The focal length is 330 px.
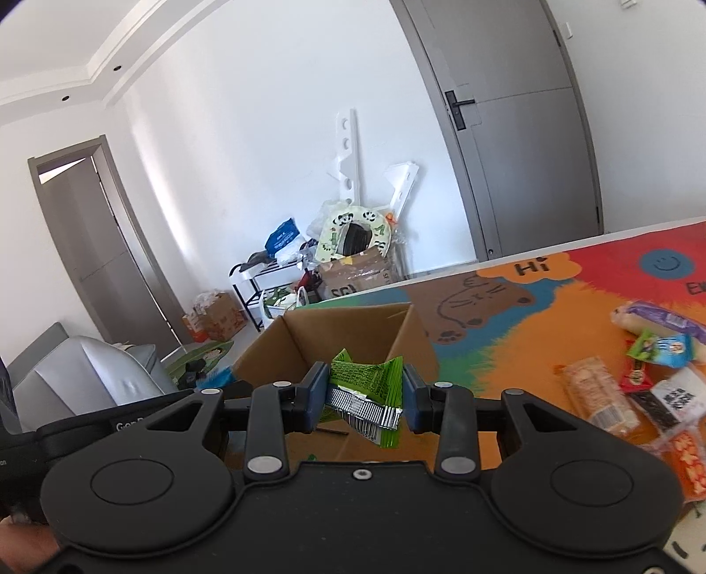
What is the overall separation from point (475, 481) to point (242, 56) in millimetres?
2330

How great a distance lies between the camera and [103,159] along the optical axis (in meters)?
1.93

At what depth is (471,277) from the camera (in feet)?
1.64

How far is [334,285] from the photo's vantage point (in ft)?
6.18

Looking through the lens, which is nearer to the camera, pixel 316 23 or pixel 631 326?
pixel 631 326

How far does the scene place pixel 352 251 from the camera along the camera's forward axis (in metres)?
1.79

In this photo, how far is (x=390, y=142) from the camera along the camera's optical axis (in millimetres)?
1732

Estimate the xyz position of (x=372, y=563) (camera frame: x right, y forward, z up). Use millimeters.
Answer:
(1, 35, -38)

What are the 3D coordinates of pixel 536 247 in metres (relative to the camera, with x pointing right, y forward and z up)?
(1.072, 1.818, 0.271)

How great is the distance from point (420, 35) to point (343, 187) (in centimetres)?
101.6

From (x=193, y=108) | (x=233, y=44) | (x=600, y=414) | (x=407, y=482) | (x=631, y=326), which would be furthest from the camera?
(x=193, y=108)

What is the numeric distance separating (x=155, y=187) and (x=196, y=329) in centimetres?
124.5

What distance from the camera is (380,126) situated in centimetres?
170.1

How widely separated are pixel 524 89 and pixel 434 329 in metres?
1.72

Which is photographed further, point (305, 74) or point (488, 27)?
point (305, 74)

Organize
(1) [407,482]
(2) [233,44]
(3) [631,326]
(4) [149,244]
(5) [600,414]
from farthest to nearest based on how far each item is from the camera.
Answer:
(4) [149,244]
(2) [233,44]
(3) [631,326]
(5) [600,414]
(1) [407,482]

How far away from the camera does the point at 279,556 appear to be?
0.115 feet

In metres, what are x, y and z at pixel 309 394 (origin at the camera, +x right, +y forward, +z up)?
(-0.017, 0.103, -0.033)

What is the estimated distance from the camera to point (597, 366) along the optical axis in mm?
225

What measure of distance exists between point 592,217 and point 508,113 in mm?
813

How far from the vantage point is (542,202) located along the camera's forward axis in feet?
5.52

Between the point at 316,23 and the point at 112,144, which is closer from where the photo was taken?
the point at 316,23

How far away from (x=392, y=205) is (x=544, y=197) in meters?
0.90
